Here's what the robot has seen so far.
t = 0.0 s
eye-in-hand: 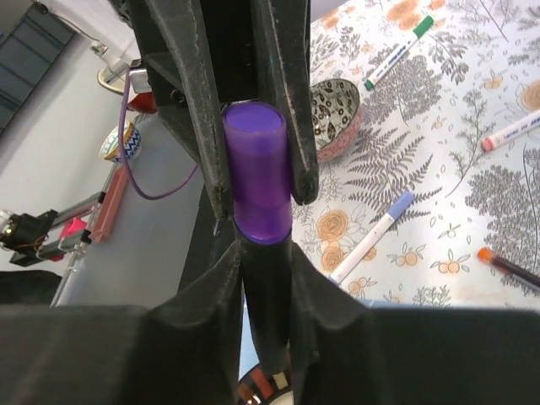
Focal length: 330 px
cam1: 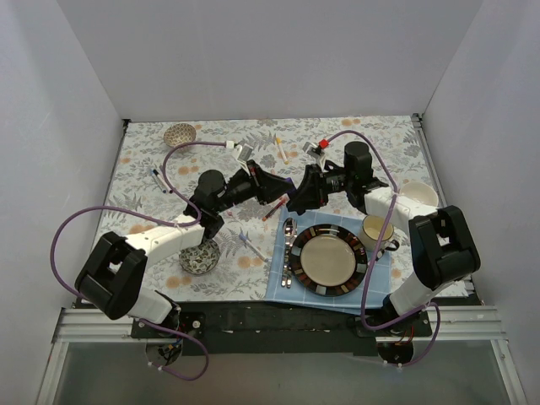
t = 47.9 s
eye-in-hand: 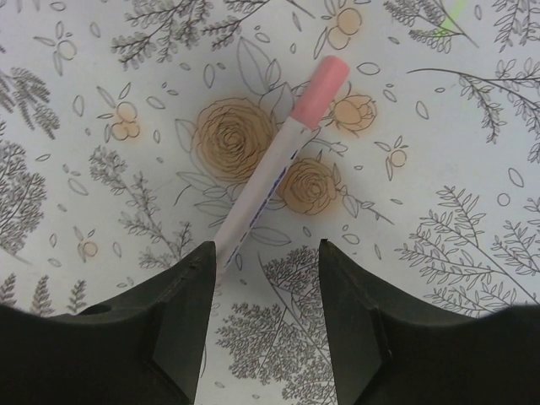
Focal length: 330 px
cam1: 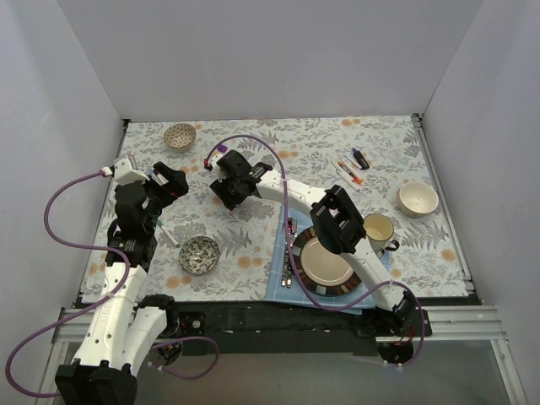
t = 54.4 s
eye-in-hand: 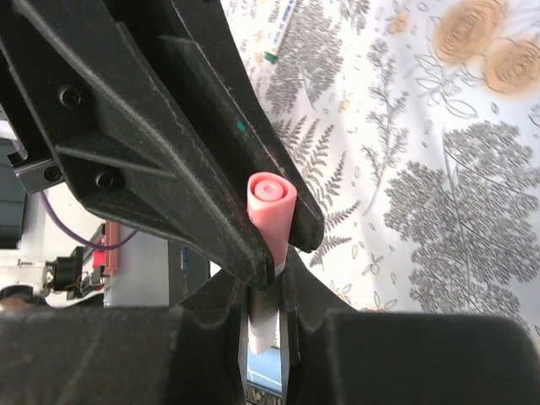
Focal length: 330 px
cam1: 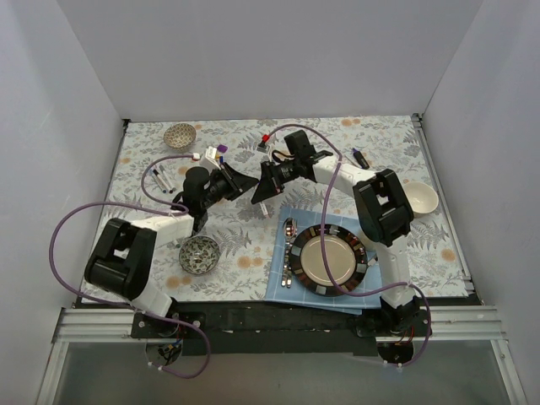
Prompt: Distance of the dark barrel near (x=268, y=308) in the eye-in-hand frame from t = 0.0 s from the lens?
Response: around 0.108 m

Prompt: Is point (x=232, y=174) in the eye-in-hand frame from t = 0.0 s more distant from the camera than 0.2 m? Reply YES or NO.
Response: NO

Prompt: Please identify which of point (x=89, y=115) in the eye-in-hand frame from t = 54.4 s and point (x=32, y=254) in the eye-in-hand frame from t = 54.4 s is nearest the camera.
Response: point (x=89, y=115) in the eye-in-hand frame from t = 54.4 s

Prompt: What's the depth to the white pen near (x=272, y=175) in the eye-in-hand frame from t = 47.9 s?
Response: around 0.152 m

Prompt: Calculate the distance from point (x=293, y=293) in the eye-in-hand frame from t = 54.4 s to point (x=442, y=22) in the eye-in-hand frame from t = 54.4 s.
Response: around 0.213 m

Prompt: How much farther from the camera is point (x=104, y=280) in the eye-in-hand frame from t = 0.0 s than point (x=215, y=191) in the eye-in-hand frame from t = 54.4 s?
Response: 0.568 m

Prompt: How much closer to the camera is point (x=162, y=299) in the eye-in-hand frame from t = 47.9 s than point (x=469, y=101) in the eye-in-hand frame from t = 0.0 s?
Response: 0.268 m

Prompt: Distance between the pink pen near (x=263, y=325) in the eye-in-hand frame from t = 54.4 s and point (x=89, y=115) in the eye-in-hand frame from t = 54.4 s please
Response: around 0.092 m

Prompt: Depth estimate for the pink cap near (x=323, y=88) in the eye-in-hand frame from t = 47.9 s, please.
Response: around 0.140 m

